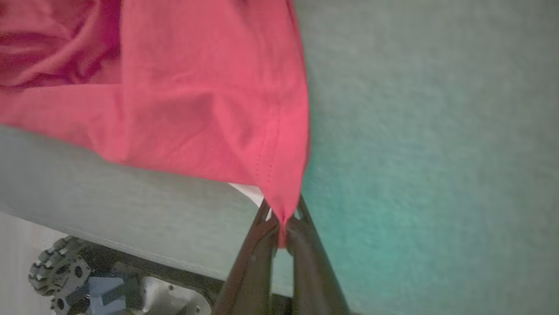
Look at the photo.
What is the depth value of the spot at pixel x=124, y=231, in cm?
approximately 15.4 centimetres
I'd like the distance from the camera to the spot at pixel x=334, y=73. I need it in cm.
approximately 10.4 centimetres
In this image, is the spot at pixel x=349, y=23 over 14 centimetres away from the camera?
no
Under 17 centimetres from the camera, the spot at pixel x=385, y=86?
yes
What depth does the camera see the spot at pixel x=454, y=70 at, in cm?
approximately 9.3 centimetres
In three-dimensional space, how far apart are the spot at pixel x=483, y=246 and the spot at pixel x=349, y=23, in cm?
approximately 12.9 centimetres
